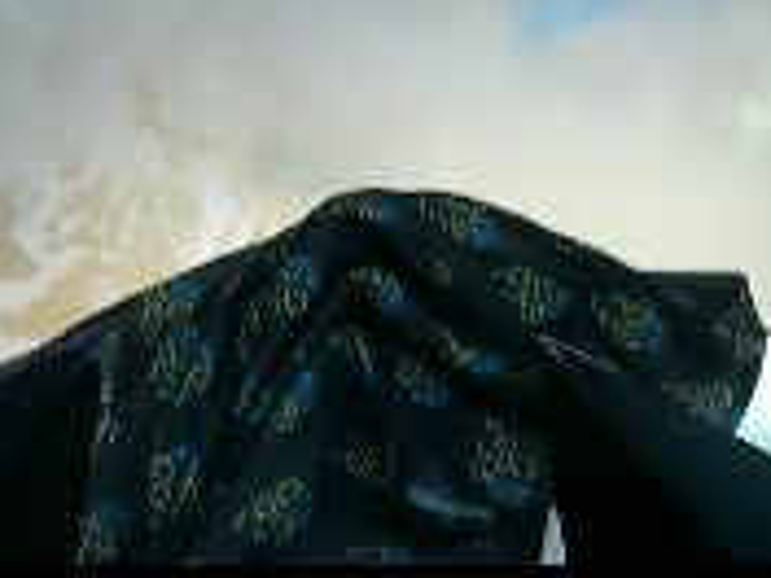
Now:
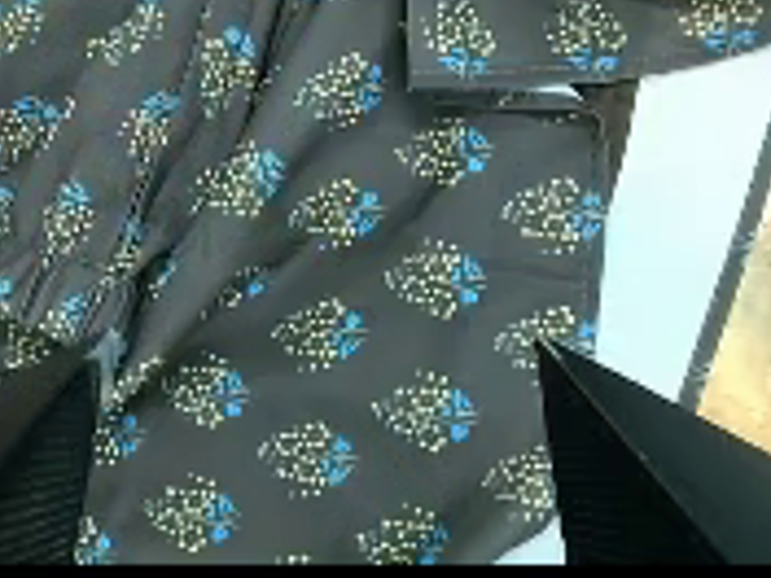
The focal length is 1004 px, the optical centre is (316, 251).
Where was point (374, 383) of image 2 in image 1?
out of view
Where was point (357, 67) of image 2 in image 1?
[297, 501]
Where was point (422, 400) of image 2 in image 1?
out of view
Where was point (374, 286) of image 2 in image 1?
out of view
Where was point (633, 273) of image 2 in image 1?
out of view
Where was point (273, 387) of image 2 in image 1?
out of view
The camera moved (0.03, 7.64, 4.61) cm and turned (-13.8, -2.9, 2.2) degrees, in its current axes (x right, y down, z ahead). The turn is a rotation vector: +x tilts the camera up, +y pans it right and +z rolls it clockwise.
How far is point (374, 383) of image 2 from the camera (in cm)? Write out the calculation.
Match in image 1: out of view, so can't triangulate
Depth by eye: about 40.4 cm
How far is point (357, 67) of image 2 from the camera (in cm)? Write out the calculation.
Match in image 1: (297, 501)
Lens distortion: small
Without the rotation = (297, 501) rotated by (13.8, 2.9, -2.2) degrees = (353, 254)
Shift in y = 254 - 67 = 187 px
Pixels from centre = 254 - 251 = 3 px
Depth = (focal length * move down - pixels from centre * move ahead) / shift = (1004 * 7.64 - 3 * 4.61) / 187 = (7670.56 - 13.83) / 187 = 7656.73 / 187 = 40.9 cm
